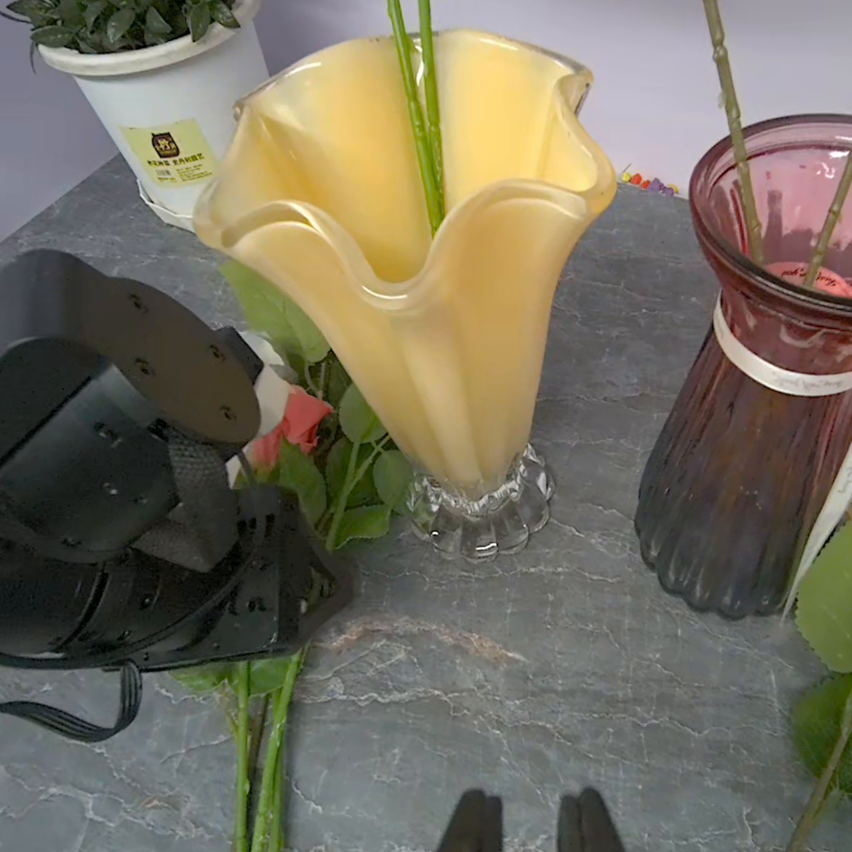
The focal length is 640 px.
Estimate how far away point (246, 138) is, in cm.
22.2
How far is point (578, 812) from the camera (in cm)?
8.6
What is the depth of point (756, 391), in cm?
24.4
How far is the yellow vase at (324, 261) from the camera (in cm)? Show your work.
True span ≈ 12.1 cm
Edge pixels: (199, 236), (550, 308)
Span in the image = √((550 − 199)² + (308 − 236)²) = 358 px
Depth = focal length × true span ÷ span in the image = 640 × 12.1 ÷ 358 = 21.6 cm
